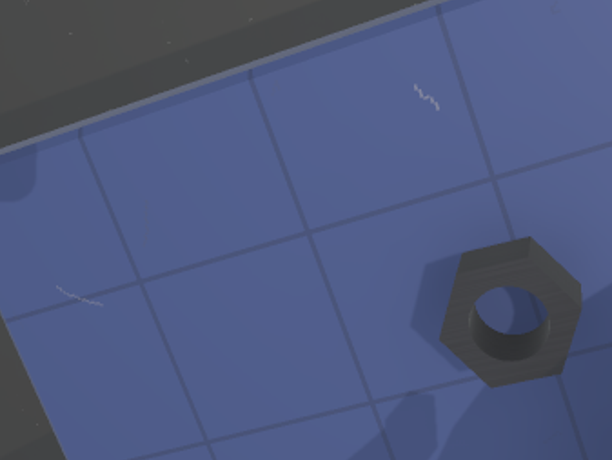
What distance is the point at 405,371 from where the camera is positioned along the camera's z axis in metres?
0.232

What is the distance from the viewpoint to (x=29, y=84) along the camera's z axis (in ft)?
3.900

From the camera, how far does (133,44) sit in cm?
114.5

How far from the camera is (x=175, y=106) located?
0.741 ft

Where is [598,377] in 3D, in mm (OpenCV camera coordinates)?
(63, 32, 222)

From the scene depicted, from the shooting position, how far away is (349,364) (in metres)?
0.235

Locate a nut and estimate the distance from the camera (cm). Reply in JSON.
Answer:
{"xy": [502, 348], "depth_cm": 21.7}

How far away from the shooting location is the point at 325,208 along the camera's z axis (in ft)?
0.738

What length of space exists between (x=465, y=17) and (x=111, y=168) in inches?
3.34

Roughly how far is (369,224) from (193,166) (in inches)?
1.60

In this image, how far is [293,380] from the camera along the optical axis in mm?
240

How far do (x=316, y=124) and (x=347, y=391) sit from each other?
0.202 feet

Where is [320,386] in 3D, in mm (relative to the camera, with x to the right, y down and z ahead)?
(3, 35, 238)

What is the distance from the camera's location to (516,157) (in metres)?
0.212
